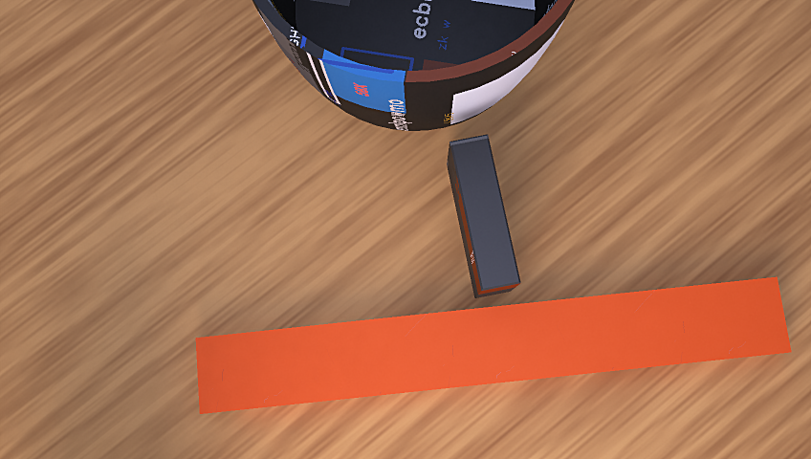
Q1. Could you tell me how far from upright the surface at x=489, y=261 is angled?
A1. 90 degrees

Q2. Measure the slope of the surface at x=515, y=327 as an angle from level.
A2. 0 degrees

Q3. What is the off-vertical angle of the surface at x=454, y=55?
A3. 90 degrees

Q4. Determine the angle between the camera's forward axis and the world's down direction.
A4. 10 degrees

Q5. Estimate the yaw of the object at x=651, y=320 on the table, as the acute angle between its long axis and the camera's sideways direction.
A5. 6 degrees

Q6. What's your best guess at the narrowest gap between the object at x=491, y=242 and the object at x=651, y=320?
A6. 0.5 cm

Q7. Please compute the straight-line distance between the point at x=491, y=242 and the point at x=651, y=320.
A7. 8.8 cm

